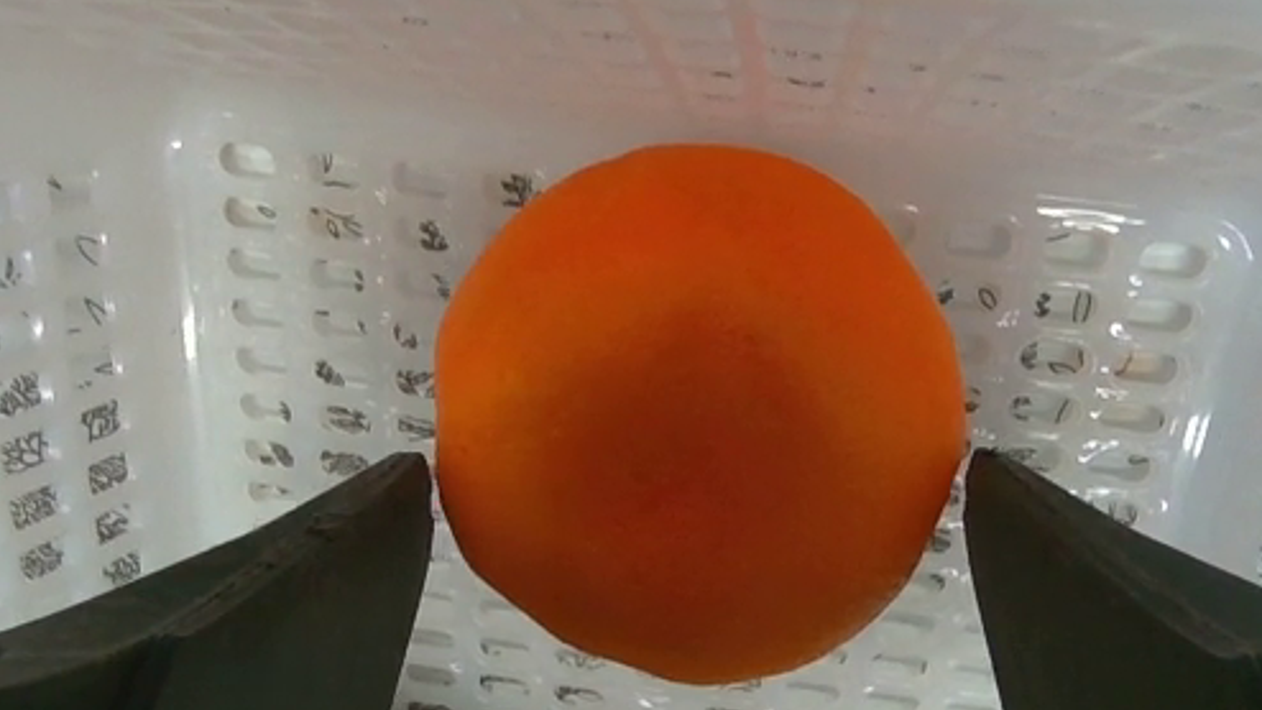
width of the round orange? Tell me briefly.
0.071 m or so.
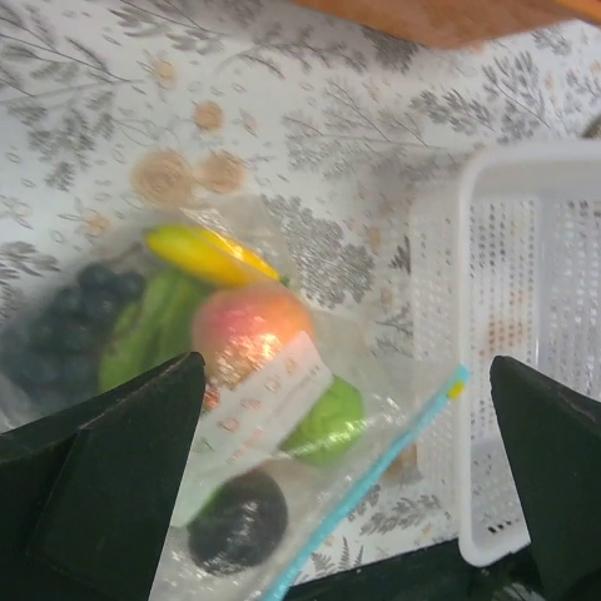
width of the banana? Tell me briefly.
0.029 m or so.
